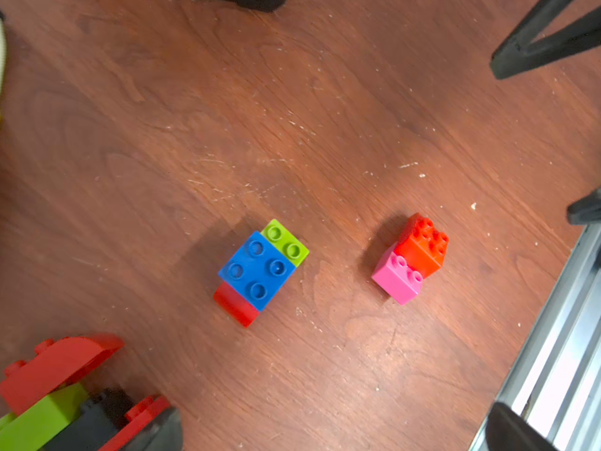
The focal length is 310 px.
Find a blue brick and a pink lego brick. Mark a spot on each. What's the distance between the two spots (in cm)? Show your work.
Blue brick: at (259, 269), depth ~ 17.6 cm
Pink lego brick: at (401, 281), depth ~ 22.6 cm
Offset across the image ~ 9.1 cm
Depth offset = 22.6 - 17.6 = 5.0 cm
Distance = sqrt(offset across the image**2 + depth offset**2) = sqrt(9.1**2 + 5.0**2) = 10.4 cm
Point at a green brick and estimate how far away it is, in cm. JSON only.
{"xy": [26, 433], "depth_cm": 15.9}
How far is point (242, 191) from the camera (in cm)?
24.1
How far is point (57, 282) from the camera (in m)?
0.202
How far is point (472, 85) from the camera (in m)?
0.315
